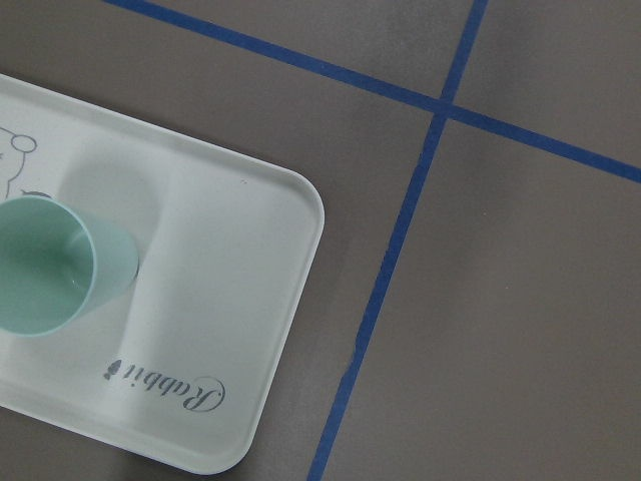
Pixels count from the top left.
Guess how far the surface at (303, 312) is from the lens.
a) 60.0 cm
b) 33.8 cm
b)

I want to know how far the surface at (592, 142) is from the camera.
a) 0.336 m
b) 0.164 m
a)

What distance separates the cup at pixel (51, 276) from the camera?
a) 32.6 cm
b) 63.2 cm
a)

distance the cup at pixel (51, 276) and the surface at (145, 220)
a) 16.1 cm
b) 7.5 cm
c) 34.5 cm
b)

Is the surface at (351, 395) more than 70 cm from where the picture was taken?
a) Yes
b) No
b)

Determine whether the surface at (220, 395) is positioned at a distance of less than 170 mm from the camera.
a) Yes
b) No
b)

